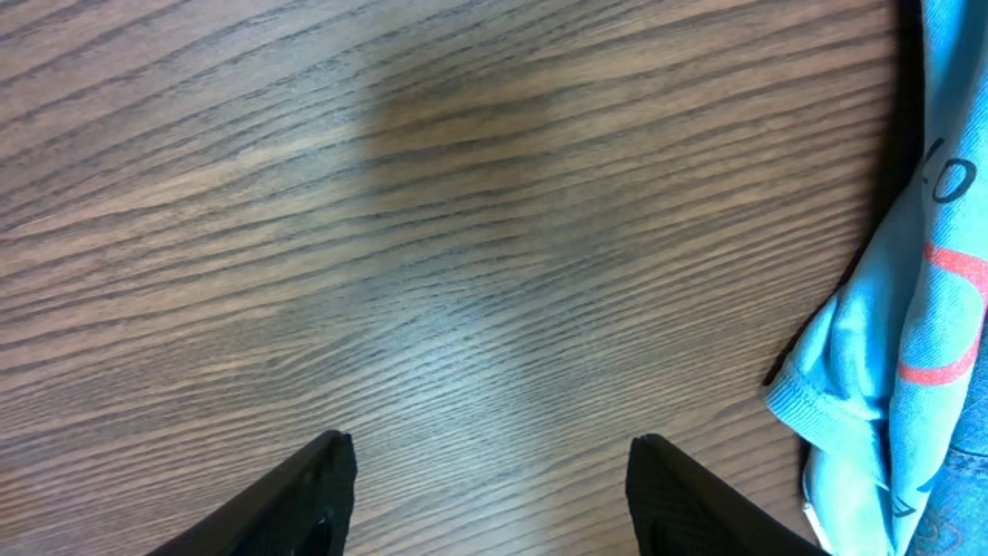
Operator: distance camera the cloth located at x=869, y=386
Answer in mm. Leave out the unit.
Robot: 198
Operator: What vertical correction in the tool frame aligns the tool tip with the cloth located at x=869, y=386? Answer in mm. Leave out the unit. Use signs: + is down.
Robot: 52
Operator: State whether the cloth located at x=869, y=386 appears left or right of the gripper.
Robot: right
